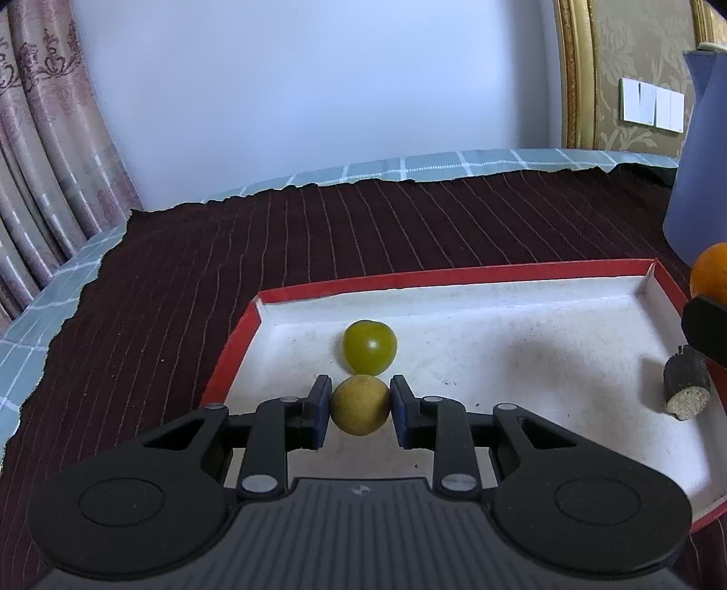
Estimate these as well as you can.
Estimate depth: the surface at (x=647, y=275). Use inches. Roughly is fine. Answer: The camera is 8 in from the surface at (x=647, y=275).
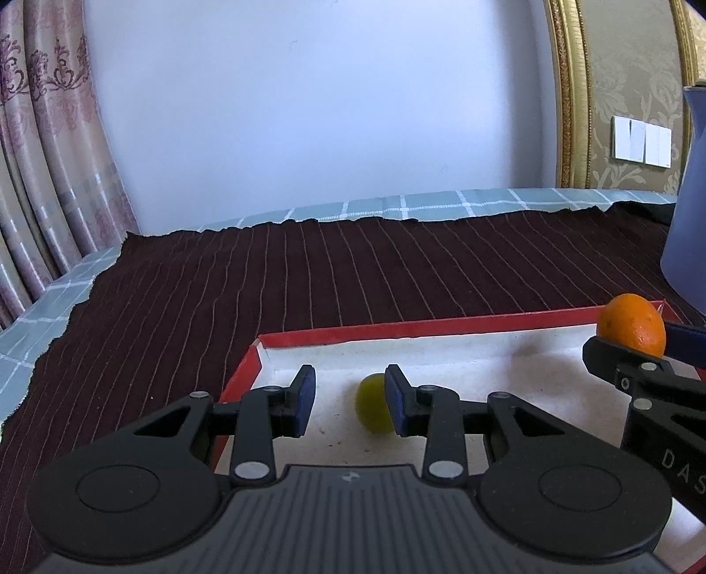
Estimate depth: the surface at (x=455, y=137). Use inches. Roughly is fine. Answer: The camera is 25 in from the surface at (x=455, y=137).
